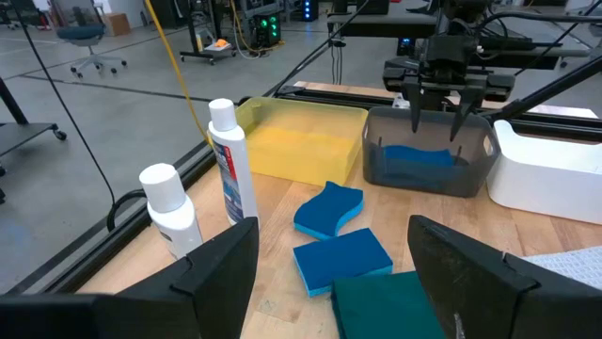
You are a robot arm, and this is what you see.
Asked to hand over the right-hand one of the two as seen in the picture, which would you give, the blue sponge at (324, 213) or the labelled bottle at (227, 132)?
the blue sponge
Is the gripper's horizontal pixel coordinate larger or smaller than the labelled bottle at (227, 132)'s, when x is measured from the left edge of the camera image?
larger
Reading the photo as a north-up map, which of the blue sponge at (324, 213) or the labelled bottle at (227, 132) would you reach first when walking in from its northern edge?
the labelled bottle
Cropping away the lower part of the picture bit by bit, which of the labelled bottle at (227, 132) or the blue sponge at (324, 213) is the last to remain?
the labelled bottle
